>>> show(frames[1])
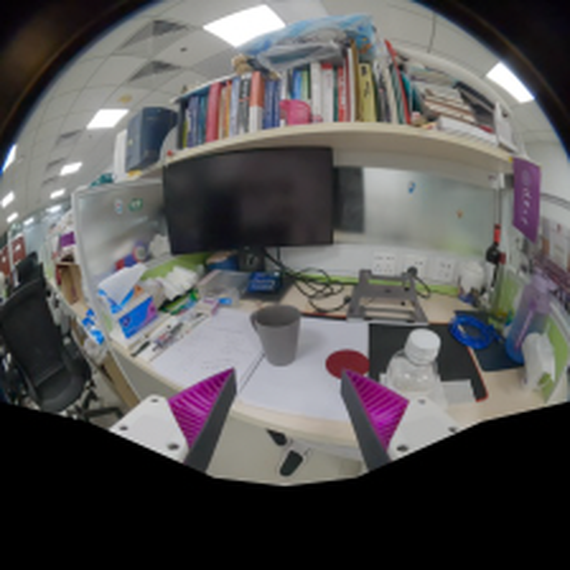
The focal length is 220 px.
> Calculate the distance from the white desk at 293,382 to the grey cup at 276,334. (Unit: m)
0.098 meters
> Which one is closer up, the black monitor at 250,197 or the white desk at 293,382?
The white desk
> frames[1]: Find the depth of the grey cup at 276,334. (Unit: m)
0.368 meters
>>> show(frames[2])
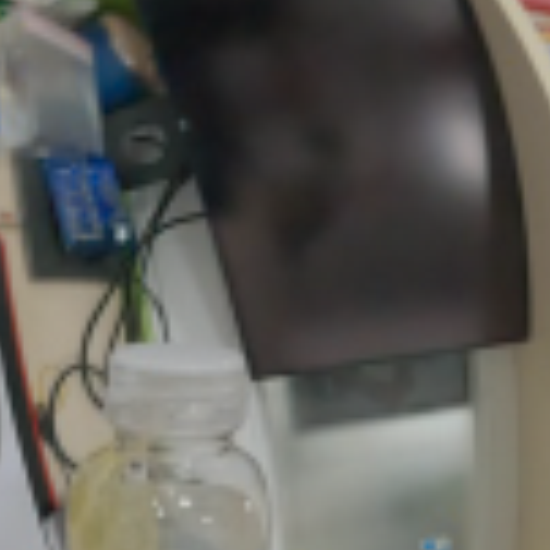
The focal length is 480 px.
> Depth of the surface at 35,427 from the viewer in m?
0.342 meters
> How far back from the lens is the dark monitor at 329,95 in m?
0.424 meters
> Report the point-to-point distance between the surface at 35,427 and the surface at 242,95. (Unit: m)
0.354 meters
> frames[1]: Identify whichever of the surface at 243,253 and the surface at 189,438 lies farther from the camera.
The surface at 243,253
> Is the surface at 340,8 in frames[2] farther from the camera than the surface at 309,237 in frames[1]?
No
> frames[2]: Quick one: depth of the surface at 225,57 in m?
0.424 meters
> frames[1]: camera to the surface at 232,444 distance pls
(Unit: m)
1.064 meters
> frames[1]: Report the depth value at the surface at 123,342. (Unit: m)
0.451 meters
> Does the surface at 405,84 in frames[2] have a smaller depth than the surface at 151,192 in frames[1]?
Yes
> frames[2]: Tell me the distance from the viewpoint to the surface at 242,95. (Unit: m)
0.433 meters
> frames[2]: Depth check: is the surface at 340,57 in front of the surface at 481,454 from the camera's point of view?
Yes
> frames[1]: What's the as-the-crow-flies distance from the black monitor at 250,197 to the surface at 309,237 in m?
0.223 meters
